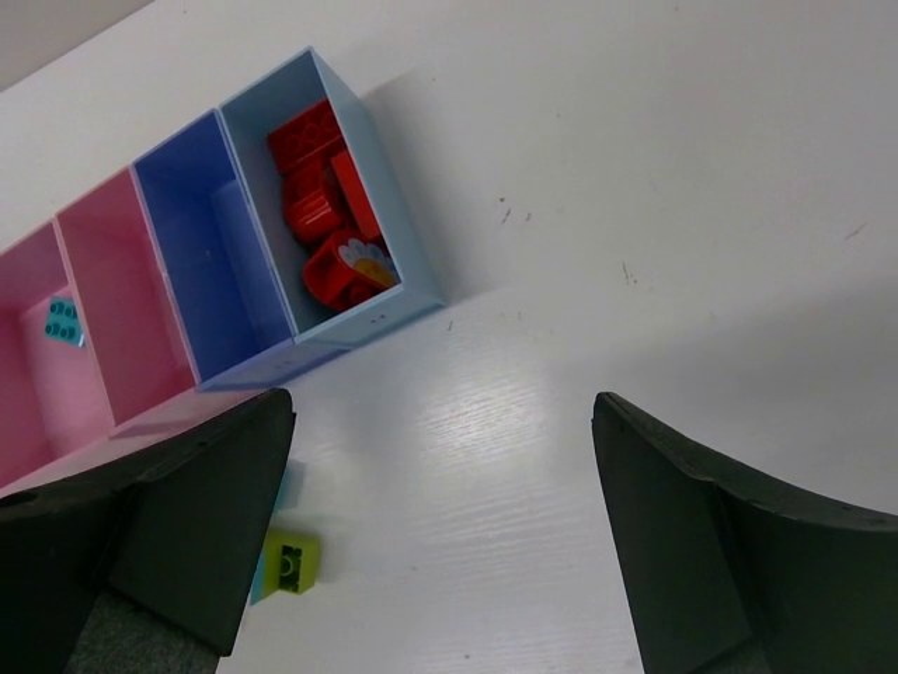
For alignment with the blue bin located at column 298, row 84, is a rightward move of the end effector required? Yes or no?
no

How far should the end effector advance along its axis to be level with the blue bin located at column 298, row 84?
about 26.9 cm

